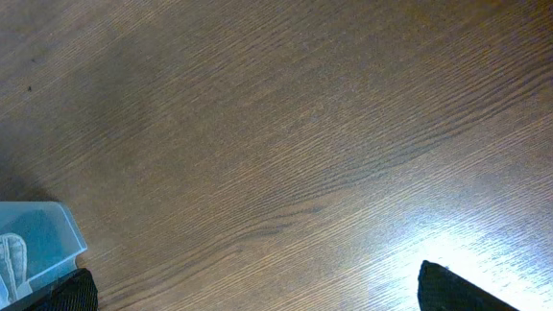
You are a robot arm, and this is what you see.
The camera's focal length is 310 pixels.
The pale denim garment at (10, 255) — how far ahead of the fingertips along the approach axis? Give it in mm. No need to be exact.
Approx. 145 millimeters
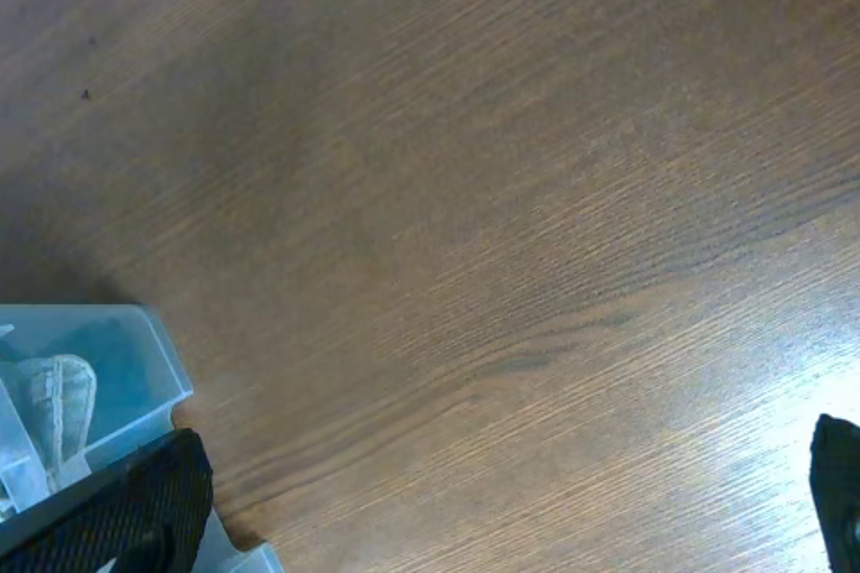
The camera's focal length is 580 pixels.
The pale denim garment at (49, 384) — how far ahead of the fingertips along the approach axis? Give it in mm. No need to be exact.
Approx. 149 millimeters
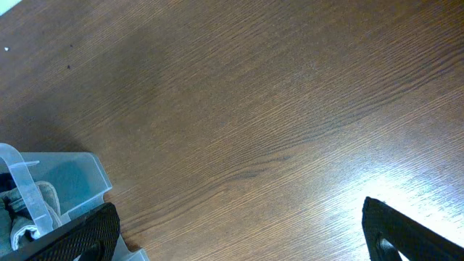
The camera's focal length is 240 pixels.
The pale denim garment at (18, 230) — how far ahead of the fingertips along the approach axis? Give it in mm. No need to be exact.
Approx. 102 millimeters
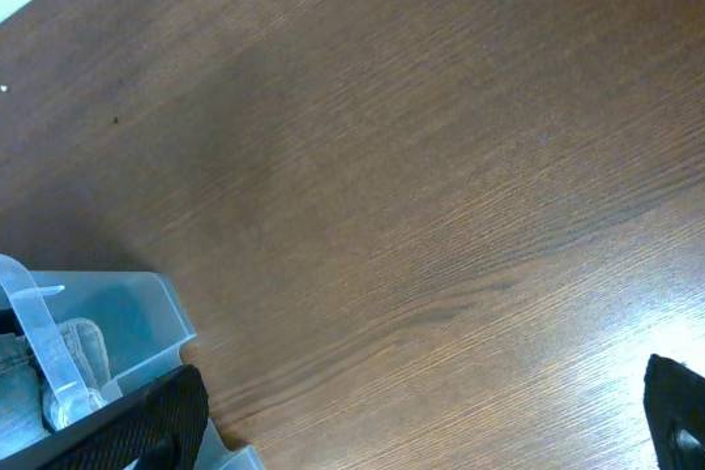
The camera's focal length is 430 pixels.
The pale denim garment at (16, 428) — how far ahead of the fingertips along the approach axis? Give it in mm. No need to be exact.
Approx. 102 millimeters
